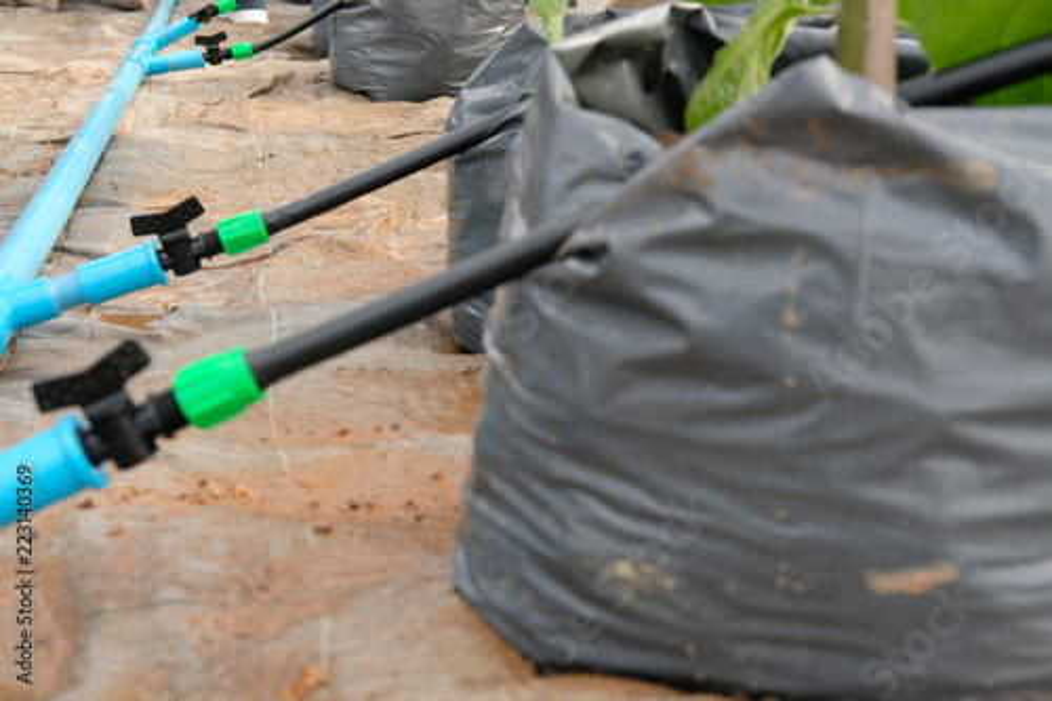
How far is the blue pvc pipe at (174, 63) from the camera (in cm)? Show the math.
Edge pixels: (143, 66), (204, 57)
Physical size: about 5.7 cm
Size in the image = sqrt((204 - 143)^2 + (66 - 57)^2) = 62 px
Focal length: about 1830 px
Depth = focal length * physical size / size in the image = 1830 * 5.7 / 62 = 168.2 cm
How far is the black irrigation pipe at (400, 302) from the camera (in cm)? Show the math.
Edge pixels: (252, 371), (571, 231)
Physical size: about 10.9 cm
Size in the image = sqrt((571 - 252)^2 + (371 - 231)^2) = 348 px
Depth = focal length * physical size / size in the image = 1830 * 10.9 / 348 = 57.3 cm
